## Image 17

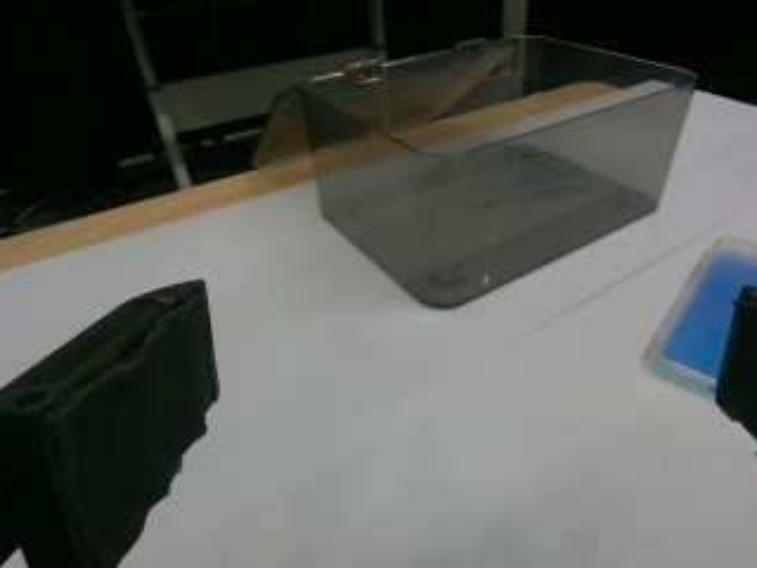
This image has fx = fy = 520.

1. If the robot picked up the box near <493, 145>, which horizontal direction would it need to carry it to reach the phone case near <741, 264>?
right
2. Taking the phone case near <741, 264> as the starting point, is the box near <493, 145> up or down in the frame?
up
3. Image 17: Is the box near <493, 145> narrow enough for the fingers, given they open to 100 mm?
no
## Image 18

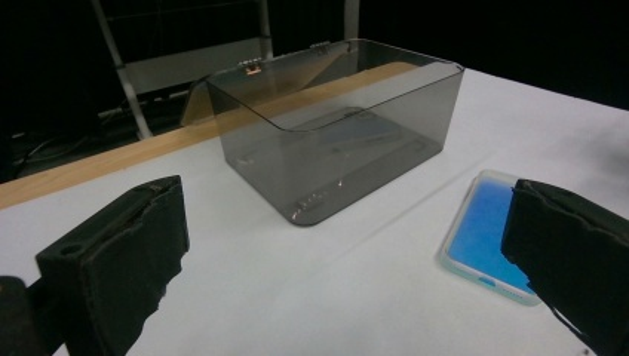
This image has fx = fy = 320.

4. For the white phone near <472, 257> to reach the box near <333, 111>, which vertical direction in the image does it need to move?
up
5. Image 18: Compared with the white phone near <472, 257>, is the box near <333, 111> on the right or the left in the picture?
left
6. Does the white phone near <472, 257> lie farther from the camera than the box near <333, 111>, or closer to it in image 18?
closer
